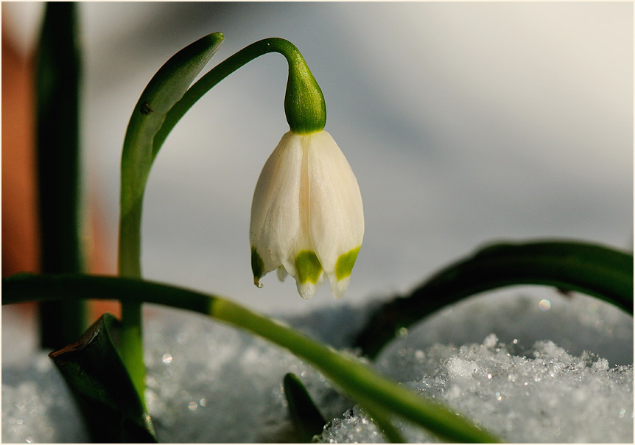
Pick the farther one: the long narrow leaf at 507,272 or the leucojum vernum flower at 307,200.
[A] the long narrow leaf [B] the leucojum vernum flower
[A]
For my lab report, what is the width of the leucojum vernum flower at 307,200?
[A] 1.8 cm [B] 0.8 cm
[A]
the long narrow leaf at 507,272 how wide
0.9 cm
